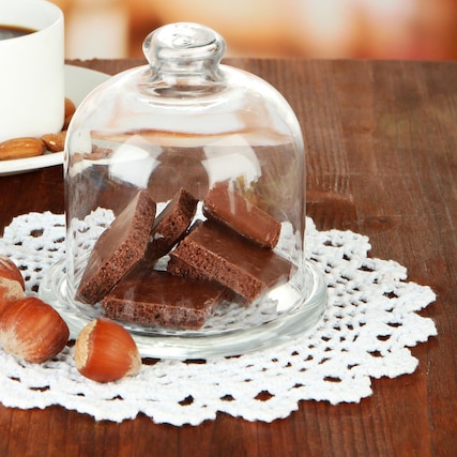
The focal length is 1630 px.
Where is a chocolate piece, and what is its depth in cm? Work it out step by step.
Pixel: (163, 300)
Opposite edges: (103, 300), (221, 300)
Apparent span = 221 − 103 = 118 px
Actual span ≈ 4.1 cm
Distance from the camera = focal length × actual span ÷ apparent span = 1630 × 4.1 ÷ 118 = 56.6 cm
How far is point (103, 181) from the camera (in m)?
0.631
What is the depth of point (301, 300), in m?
0.597
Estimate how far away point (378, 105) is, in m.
0.814
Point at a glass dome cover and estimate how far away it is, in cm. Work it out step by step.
Pixel: (185, 206)
Opposite edges: (166, 26), (201, 353)
Apparent span = √((201 − 166)² + (353 − 26)²) = 329 px
Actual span ≈ 12.3 cm
Distance from the camera = focal length × actual span ÷ apparent span = 1630 × 12.3 ÷ 329 = 60.9 cm
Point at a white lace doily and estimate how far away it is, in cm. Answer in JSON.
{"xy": [200, 384], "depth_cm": 54.5}
